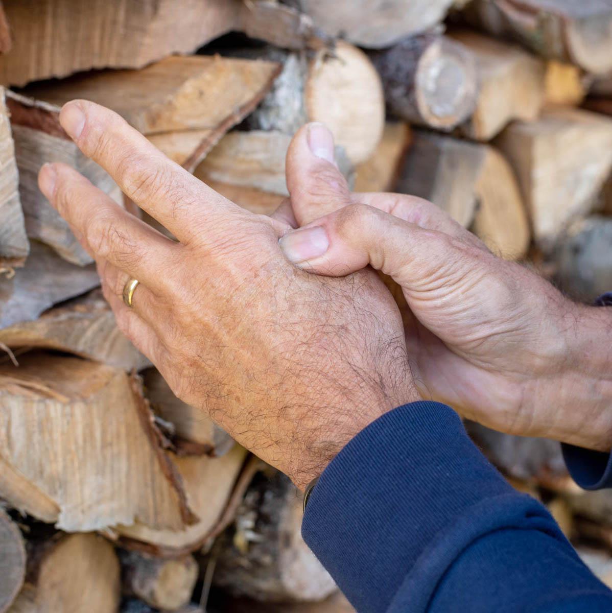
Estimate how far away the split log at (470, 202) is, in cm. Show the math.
Edges: (402, 158), (530, 239)
True span: about 9.4 cm
Span in pixels = sqrt((530 - 402)^2 + (239 - 158)^2) = 151 px
Focal length: about 1410 px
Depth = focal length * true span / span in pixels = 1410 * 9.4 / 151 = 87.8 cm
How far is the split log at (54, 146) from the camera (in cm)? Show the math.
Edges: (55, 106), (78, 265)
True span: about 6.6 cm
Span in pixels = sqrt((78 - 55)^2 + (265 - 106)^2) = 161 px
Depth = focal length * true span / span in pixels = 1410 * 6.6 / 161 = 57.8 cm
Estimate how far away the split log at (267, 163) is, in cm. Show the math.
Edges: (210, 151), (352, 180)
True span: about 6.7 cm
Span in pixels = sqrt((352 - 210)^2 + (180 - 151)^2) = 145 px
Depth = focal length * true span / span in pixels = 1410 * 6.7 / 145 = 65.2 cm
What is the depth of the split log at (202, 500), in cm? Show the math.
Edges: (235, 444), (151, 546)
True span: about 6.2 cm
Span in pixels = sqrt((235 - 151)^2 + (546 - 444)^2) = 132 px
Depth = focal length * true span / span in pixels = 1410 * 6.2 / 132 = 66.2 cm
